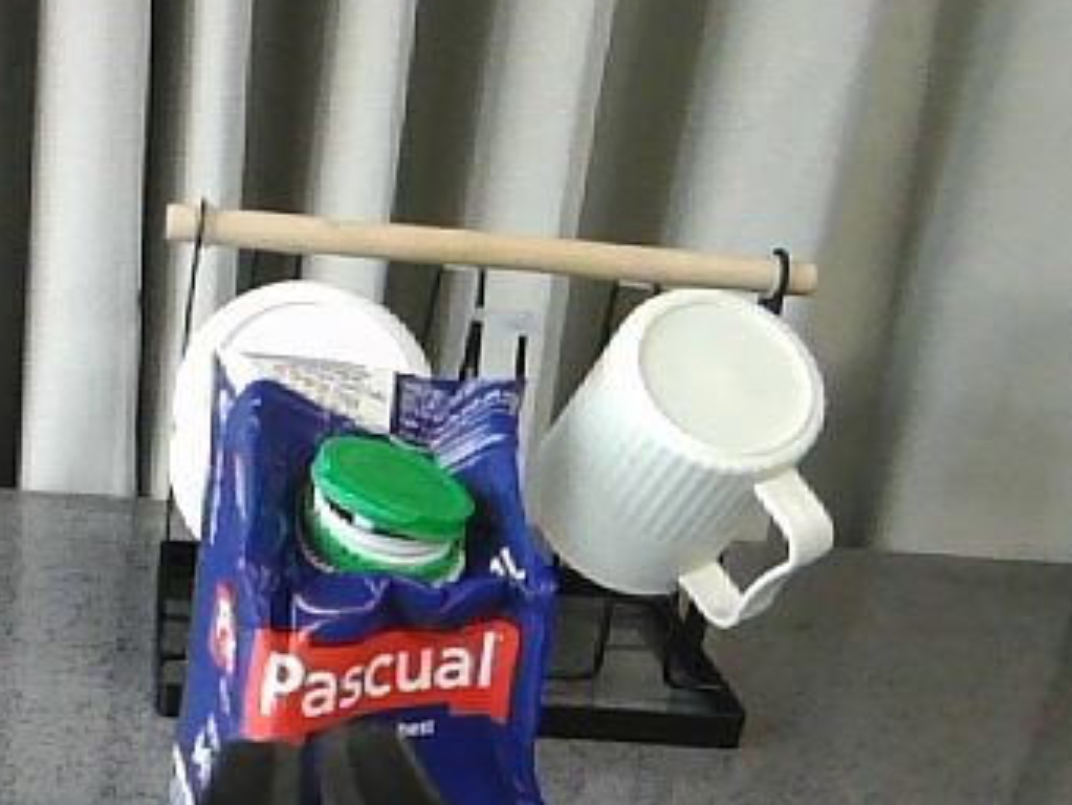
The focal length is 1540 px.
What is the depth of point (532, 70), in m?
0.703
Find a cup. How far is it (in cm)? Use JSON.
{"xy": [693, 419], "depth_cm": 51.6}
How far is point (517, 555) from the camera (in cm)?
27.5
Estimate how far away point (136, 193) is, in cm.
71.1
